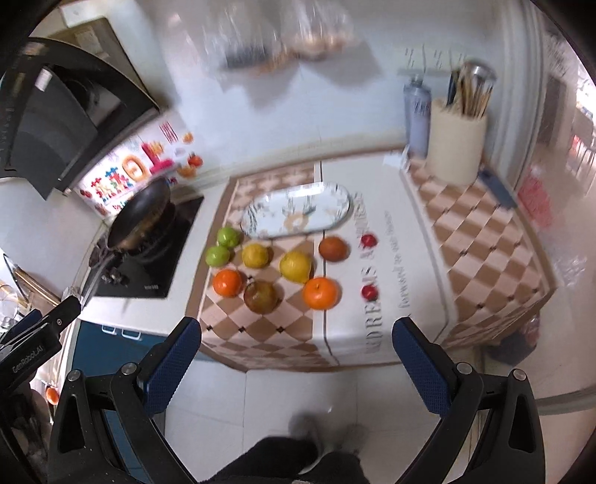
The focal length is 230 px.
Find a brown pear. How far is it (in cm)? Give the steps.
Location: (260, 296)
Opposite edges: (250, 282), (273, 310)
Size in pixels = √((273 - 250)² + (310 - 282)²) = 36 px
Actual size ≈ 6.8 cm
Depth = focal length · actual size / size in pixels = 230 · 6.8 / 36 = 43.4 cm
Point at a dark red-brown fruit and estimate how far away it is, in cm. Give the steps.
Location: (333, 248)
Opposite edges: (318, 249), (349, 249)
Size in pixels = 349 - 318 = 31 px
Actual size ≈ 6.2 cm
Depth = focal length · actual size / size in pixels = 230 · 6.2 / 31 = 46.0 cm
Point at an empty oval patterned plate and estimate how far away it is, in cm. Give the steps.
Location: (295, 215)
Opposite edges: (239, 221), (353, 201)
Size in pixels = √((353 - 239)² + (221 - 201)²) = 116 px
Actual size ≈ 28.8 cm
Depth = focal length · actual size / size in pixels = 230 · 28.8 / 116 = 57.1 cm
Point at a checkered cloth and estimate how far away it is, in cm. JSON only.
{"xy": [480, 238], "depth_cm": 38.6}
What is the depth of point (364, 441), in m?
0.751
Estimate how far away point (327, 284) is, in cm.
39.9
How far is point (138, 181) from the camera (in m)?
0.780
